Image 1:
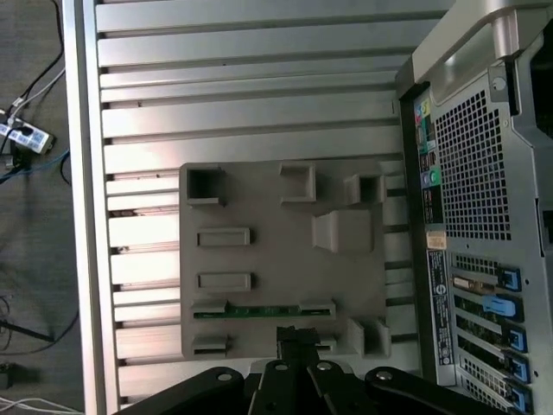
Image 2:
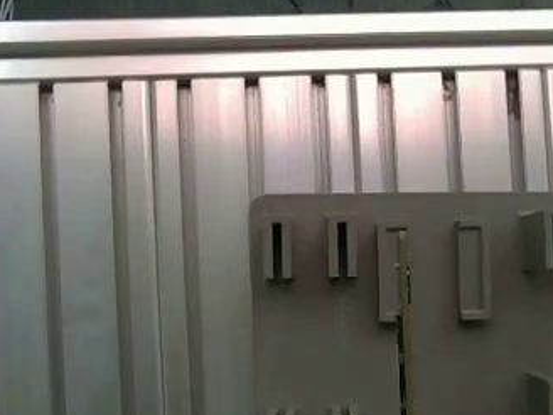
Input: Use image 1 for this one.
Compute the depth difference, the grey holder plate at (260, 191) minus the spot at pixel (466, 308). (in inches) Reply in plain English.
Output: From the viewpoint, the grey holder plate at (260, 191) is farther than the spot at pixel (466, 308) by approximately 2.6 inches.
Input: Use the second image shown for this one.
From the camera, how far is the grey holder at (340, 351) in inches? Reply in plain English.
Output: The range from the camera to the grey holder at (340, 351) is 15.1 inches.
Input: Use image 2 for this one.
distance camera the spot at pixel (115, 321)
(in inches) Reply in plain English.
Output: The camera's distance to the spot at pixel (115, 321) comes out to 15.7 inches.
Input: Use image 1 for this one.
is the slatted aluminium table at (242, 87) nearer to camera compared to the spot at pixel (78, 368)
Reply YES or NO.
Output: YES
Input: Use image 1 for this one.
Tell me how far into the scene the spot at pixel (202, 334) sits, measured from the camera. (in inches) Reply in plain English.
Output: The picture puts the spot at pixel (202, 334) at a depth of 14.0 inches.
